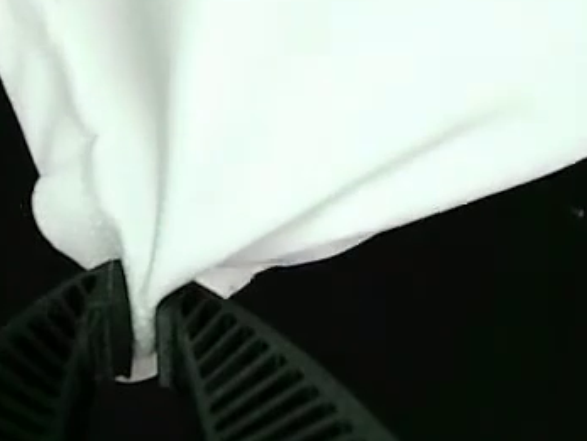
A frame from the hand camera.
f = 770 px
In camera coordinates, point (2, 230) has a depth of 20.0 cm.
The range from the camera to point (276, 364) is 10.7 cm.
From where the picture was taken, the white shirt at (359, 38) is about 16.1 cm away.
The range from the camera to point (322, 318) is 22.2 cm.
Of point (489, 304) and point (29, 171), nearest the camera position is point (29, 171).
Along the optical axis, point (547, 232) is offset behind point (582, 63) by 4.1 cm.
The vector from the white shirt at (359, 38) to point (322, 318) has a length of 9.0 cm.
